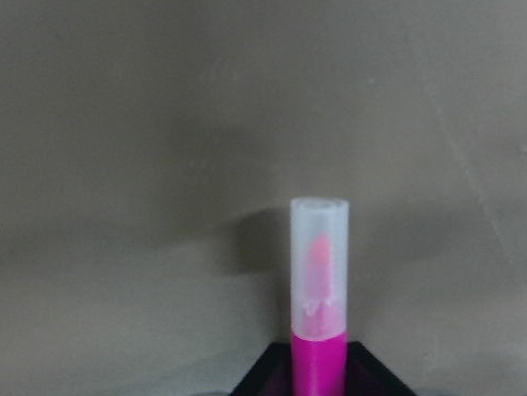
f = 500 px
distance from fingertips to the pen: 29 mm
